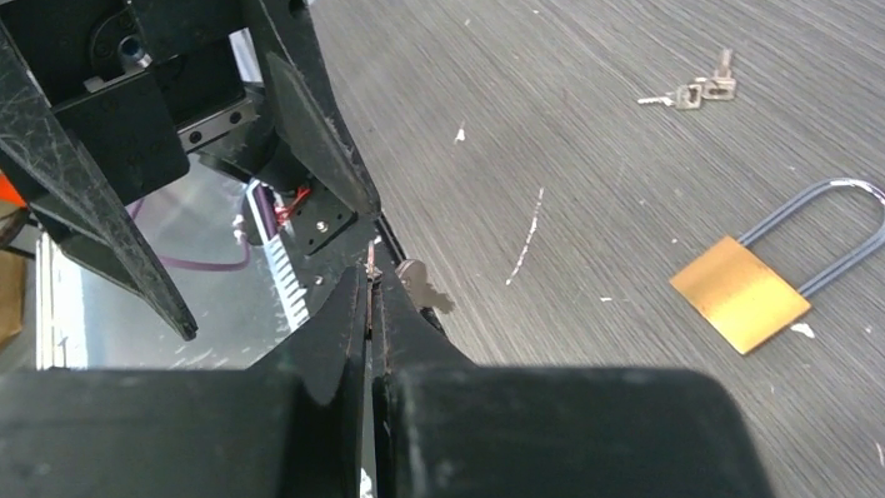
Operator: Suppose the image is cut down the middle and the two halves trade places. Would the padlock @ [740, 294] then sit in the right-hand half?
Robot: No
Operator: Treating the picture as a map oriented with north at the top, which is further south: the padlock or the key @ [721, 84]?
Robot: The padlock
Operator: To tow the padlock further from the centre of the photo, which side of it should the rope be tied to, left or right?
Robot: Right
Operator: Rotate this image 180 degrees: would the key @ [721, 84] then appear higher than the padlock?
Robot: No
